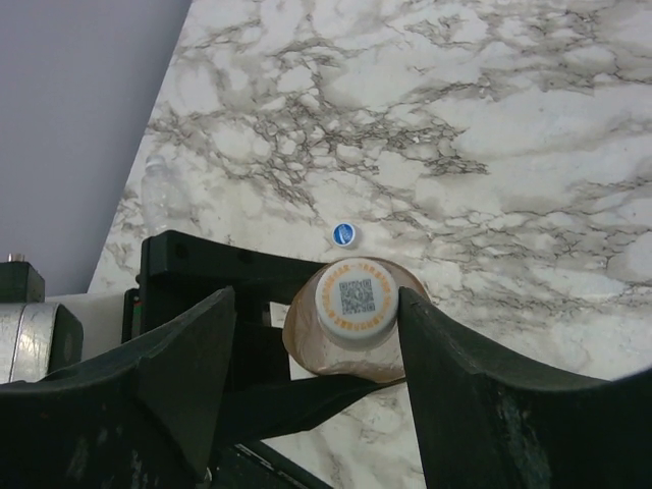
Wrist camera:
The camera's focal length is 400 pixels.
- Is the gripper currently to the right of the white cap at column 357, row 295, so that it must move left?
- Nope
